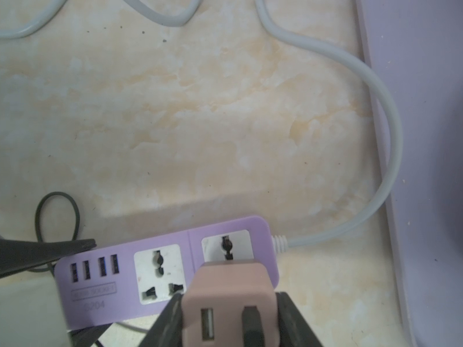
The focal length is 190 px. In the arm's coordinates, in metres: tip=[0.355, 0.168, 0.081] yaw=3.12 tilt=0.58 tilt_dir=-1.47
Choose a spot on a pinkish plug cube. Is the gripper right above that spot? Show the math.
Pinkish plug cube: pixel (230, 289)
Where the gripper would land: (230, 289)
Error right in the picture: about 0.001 m
Error up in the picture: about 0.007 m
Picture right, in the arm's axes = (cos(yaw), sin(yaw)) = (cos(3.12), sin(3.12)) = (-1.000, 0.022)
Picture up, in the arm's axes = (-sin(yaw), cos(yaw)) = (-0.022, -1.000)
Move = error right * picture right + error up * picture up = 0.001 * (-1.000, 0.022) + 0.007 * (-0.022, -1.000) = (-0.001, -0.007) m
Goal = tip + move = (0.355, 0.168) + (-0.001, -0.007) = (0.354, 0.161) m
Length of the move = sqrt((-0.001)^2 + (-0.007)^2) = 0.007 m
Lined up (within 0.02 m)? 0.007 < 0.02, so yes
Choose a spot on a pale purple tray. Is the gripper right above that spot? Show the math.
Pale purple tray: pixel (435, 120)
Where the gripper would land: (230, 289)
Error right in the picture: about 0.159 m
Error up in the picture: about 0.100 m
Picture right, in the arm's axes = (cos(yaw), sin(yaw)) = (cos(3.12), sin(3.12)) = (-1.000, 0.022)
Picture up, in the arm's axes = (-sin(yaw), cos(yaw)) = (-0.022, -1.000)
Move = error right * picture right + error up * picture up = 0.159 * (-1.000, 0.022) + 0.100 * (-0.022, -1.000) = (-0.161, -0.097) m
Goal = tip + move = (0.355, 0.168) + (-0.161, -0.097) = (0.194, 0.071) m
Length of the move = sqrt((-0.161)^2 + (-0.097)^2) = 0.188 m
Lined up (within 0.02 m)? 0.188 >= 0.02, so no
